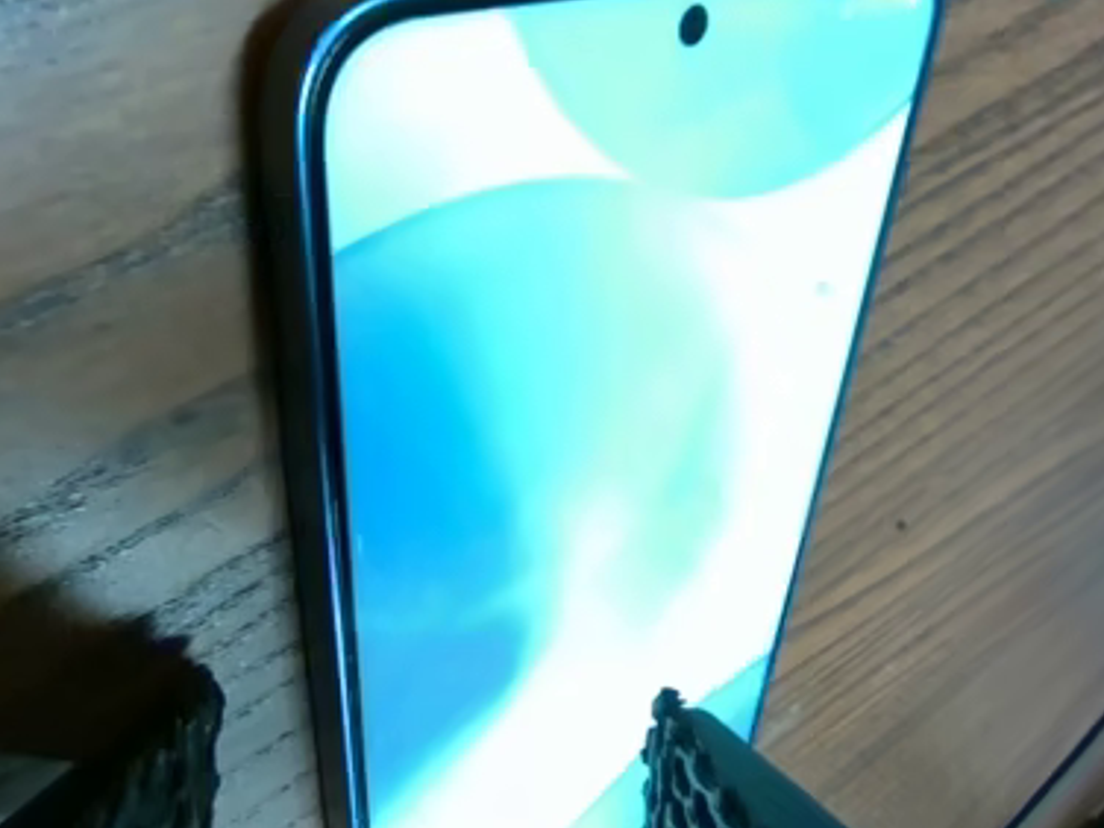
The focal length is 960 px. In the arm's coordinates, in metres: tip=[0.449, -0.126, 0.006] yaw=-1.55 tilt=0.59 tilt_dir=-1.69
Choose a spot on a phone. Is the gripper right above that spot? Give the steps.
Phone: at (582, 148)
Where the gripper would land: (395, 707)
Error right in the picture: about 0.017 m
Error up in the picture: about 0.056 m
Picture right, in the arm's axes = (cos(yaw), sin(yaw)) = (cos(-1.55), sin(-1.55)) = (0.021, -1.000)
Picture up, in the arm's axes = (-sin(yaw), cos(yaw)) = (1.000, 0.021)
Move = error right * picture right + error up * picture up = 0.017 * (0.021, -1.000) + 0.056 * (1.000, 0.021) = (0.056, -0.016) m
Target = tip + move = (0.449, -0.126) + (0.056, -0.016) = (0.505, -0.142) m
Length of the move = sqrt(0.056^2 + (-0.016)^2) = 0.058 m
Lined up (within 0.02 m)? 0.058 >= 0.02, so no
